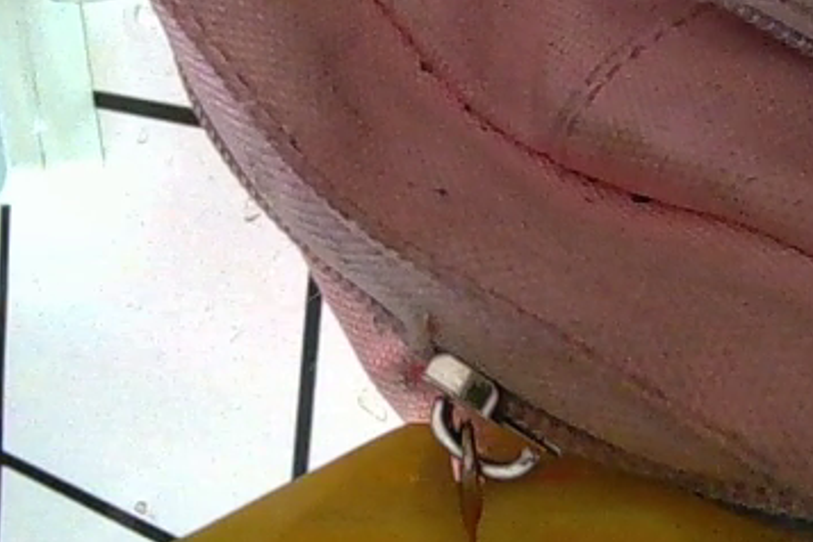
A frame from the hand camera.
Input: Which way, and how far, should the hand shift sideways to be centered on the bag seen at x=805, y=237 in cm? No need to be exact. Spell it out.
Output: three centimetres to the right
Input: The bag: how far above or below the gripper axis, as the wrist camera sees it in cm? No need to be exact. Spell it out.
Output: two centimetres up
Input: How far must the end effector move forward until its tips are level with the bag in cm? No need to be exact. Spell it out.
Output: one centimetre
